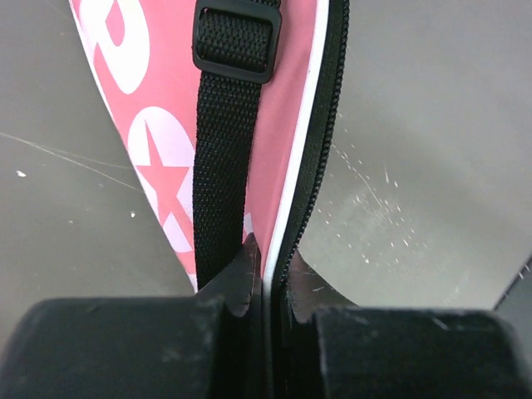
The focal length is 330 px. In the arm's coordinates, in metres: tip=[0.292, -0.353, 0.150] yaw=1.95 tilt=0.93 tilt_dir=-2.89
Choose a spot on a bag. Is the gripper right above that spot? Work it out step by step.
Bag: pixel (285, 145)
Going straight down, the gripper lands at: (249, 230)
Gap right in the image ≈ -0.006 m (as if seen from straight overhead; perspective puts the point's pixel right of the landing spot)
Gap up in the image ≈ 0.030 m
Image right, in the arm's axes = (cos(yaw), sin(yaw)) = (cos(1.95), sin(1.95)) = (-0.370, 0.929)
Image up, in the arm's axes = (-sin(yaw), cos(yaw)) = (-0.929, -0.370)
Move = gap right * image right + gap up * image up = -0.006 * (-0.370, 0.929) + 0.030 * (-0.929, -0.370) = (-0.026, -0.017) m
New position = tip + move = (0.292, -0.353) + (-0.026, -0.017) = (0.266, -0.370) m
Distance to move = sqrt((-0.026)^2 + (-0.017)^2) = 0.031 m
Lined up (within 0.02 m)? 0.031 >= 0.02, so no
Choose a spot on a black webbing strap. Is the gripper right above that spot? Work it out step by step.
Black webbing strap: pixel (235, 31)
Going straight down, the gripper lands at: (249, 230)
Gap right in the image ≈ -0.019 m
Gap up in the image ≈ 0.059 m
Image right, in the arm's axes = (cos(yaw), sin(yaw)) = (cos(1.95), sin(1.95)) = (-0.370, 0.929)
Image up, in the arm's axes = (-sin(yaw), cos(yaw)) = (-0.929, -0.370)
Move = gap right * image right + gap up * image up = -0.019 * (-0.370, 0.929) + 0.059 * (-0.929, -0.370) = (-0.048, -0.039) m
New position = tip + move = (0.292, -0.353) + (-0.048, -0.039) = (0.244, -0.392) m
Distance to move = sqrt((-0.048)^2 + (-0.039)^2) = 0.062 m
Lined up (within 0.02 m)? 0.062 >= 0.02, so no
